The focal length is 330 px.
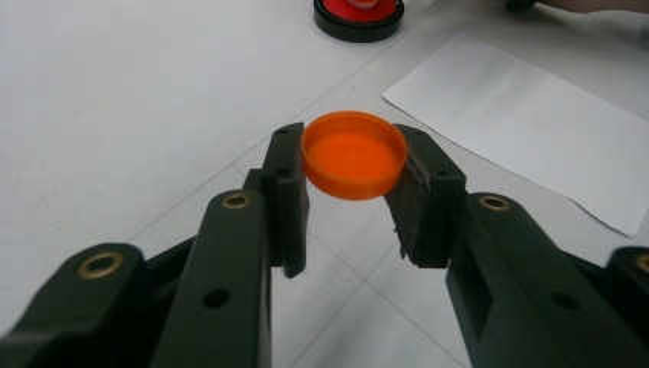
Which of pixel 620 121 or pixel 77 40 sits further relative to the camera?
pixel 77 40

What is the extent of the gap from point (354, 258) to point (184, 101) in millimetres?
140

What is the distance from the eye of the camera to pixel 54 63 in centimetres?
21.7

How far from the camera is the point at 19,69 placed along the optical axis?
21.2 cm

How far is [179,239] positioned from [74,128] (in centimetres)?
10.1

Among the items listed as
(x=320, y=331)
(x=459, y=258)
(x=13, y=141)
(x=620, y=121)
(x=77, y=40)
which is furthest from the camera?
(x=77, y=40)

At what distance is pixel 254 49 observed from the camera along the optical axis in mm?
234

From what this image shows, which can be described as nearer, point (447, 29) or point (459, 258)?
point (459, 258)

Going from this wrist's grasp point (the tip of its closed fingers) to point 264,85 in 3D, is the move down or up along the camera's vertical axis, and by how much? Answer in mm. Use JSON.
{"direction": "up", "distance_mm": 60}

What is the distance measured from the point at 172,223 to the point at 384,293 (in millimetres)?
105

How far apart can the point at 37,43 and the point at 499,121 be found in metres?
0.313

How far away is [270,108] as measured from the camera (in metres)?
0.204

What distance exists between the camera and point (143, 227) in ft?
0.516

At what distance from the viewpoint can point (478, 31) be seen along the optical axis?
0.259 meters

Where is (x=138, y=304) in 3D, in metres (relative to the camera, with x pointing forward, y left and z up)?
(0.058, 0.033, -0.021)

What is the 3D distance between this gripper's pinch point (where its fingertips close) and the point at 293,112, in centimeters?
10.6

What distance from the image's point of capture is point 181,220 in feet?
0.527

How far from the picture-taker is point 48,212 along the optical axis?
0.159 metres

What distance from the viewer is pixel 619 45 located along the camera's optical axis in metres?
0.256

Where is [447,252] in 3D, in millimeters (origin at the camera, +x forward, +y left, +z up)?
(85, -31, -17)

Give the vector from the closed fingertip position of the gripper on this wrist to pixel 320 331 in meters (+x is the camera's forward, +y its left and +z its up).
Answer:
(0.028, 0.006, -0.065)

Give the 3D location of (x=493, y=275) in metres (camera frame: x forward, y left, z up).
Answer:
(0.061, -0.031, -0.017)

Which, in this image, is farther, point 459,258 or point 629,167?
point 629,167

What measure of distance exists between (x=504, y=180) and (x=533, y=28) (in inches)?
6.39

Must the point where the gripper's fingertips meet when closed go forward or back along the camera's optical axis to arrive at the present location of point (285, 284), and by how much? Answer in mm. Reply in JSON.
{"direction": "forward", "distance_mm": 38}

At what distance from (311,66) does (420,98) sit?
7.6 centimetres

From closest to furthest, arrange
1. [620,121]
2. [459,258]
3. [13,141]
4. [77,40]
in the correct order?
[459,258]
[13,141]
[620,121]
[77,40]
